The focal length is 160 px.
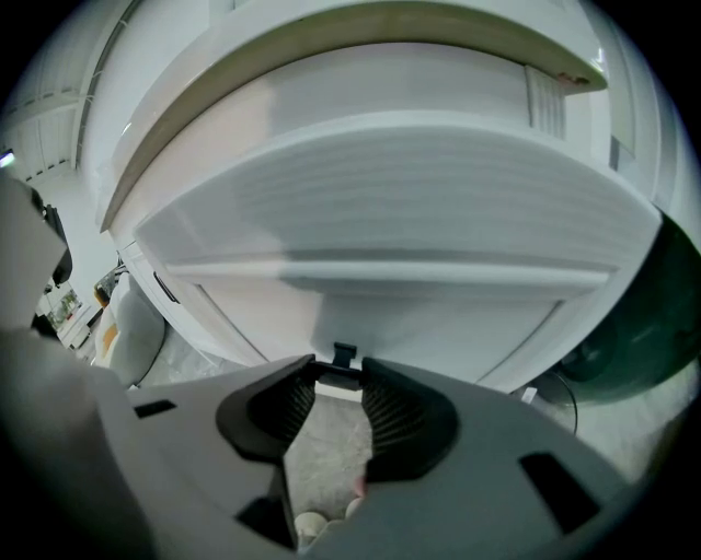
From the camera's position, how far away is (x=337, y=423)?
47.6 cm

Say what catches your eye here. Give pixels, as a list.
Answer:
- small black handle [343, 353]

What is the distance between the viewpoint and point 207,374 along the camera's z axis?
2.043ft

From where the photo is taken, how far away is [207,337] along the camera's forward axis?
430 millimetres
